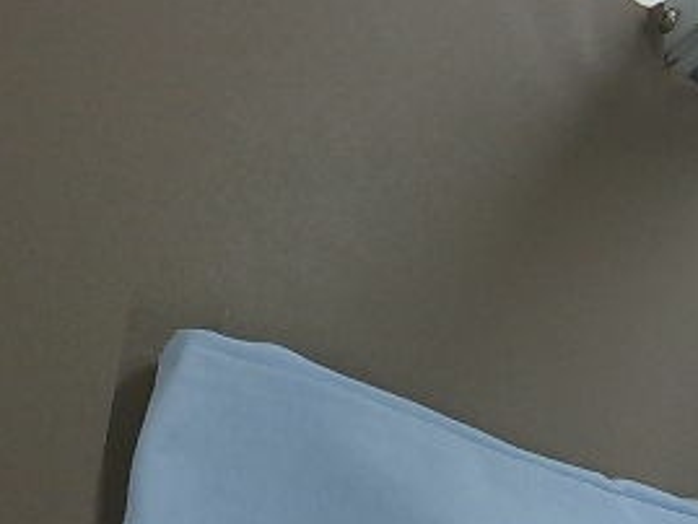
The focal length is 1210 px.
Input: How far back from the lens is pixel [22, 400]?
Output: 29.4 cm
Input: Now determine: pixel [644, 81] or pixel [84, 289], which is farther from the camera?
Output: pixel [644, 81]
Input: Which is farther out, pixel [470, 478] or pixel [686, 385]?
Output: pixel [686, 385]
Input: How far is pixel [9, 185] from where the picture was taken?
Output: 31.7 cm
